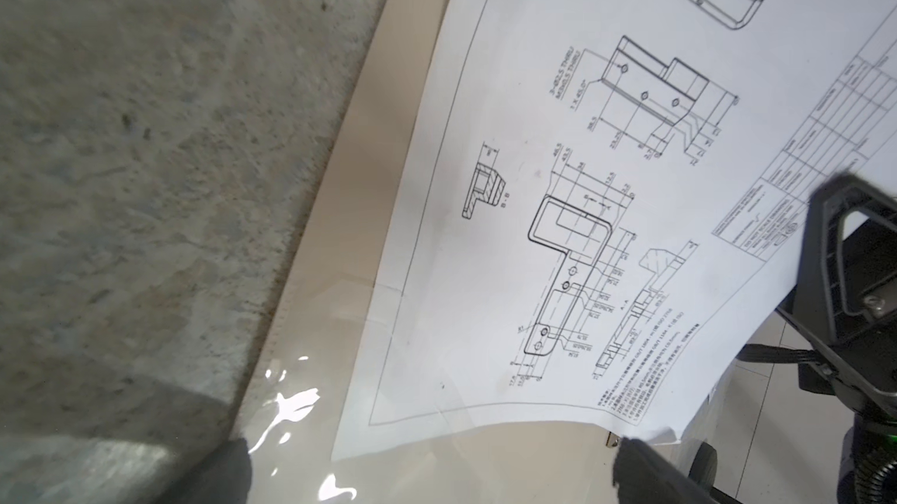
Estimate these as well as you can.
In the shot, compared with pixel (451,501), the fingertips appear higher.
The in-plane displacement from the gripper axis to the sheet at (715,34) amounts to 9.7 centimeters right and 8.5 centimeters up.
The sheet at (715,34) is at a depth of 13.3 centimeters.
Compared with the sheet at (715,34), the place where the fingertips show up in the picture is lower.
